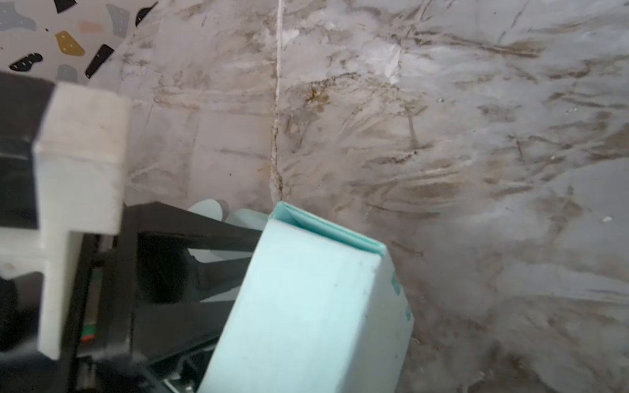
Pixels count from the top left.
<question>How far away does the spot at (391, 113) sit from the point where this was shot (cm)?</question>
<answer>about 25.4 cm</answer>
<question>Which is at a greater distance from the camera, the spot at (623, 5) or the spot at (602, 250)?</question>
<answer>the spot at (623, 5)</answer>
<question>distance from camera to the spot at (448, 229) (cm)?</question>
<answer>about 20.7 cm</answer>
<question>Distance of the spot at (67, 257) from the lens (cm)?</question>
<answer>about 9.3 cm</answer>
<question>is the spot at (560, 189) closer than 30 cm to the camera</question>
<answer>yes</answer>
